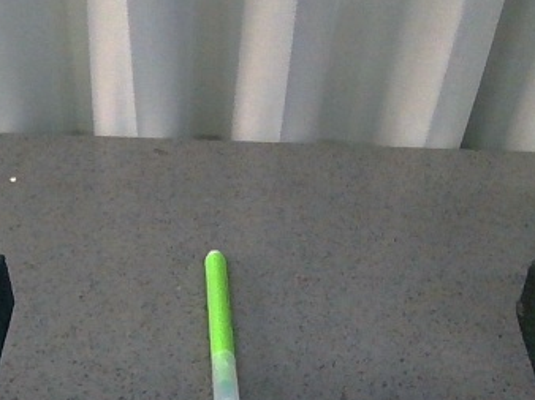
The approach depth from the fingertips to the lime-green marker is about 260 millimeters.
